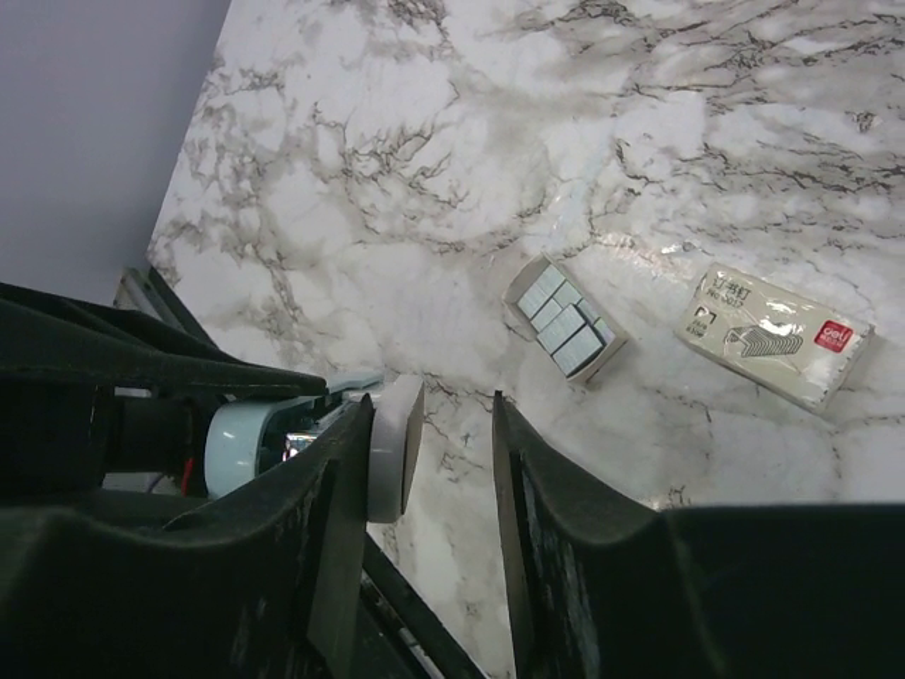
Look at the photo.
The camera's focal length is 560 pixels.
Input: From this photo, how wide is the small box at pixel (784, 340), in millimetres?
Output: Around 31 millimetres.
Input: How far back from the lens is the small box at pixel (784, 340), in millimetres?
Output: Around 183 millimetres.
